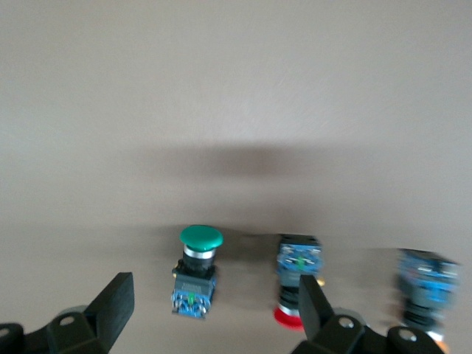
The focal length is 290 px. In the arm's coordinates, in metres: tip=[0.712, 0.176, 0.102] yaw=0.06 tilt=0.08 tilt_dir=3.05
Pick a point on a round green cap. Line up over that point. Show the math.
Round green cap: pixel (200, 237)
Where the gripper would land: (235, 228)
Offset right in the picture ~ -0.028 m
Offset up in the picture ~ -0.002 m
Picture right, in the arm's axes = (cos(yaw), sin(yaw)) = (cos(0.06), sin(0.06)) = (0.998, 0.060)
Picture up, in the arm's axes = (-sin(yaw), cos(yaw)) = (-0.060, 0.998)
Move = offset right * picture right + offset up * picture up = -0.028 * (0.998, 0.060) + (-0.002) * (-0.060, 0.998) = (-0.028, -0.004) m
New position = tip + move = (0.712, 0.176) + (-0.028, -0.004) = (0.684, 0.172) m
Distance to move = sqrt((-0.028)**2 + (-0.004)**2) = 0.028 m
Lined up to begin with (within 0.02 m)? 0.028 >= 0.02, so no
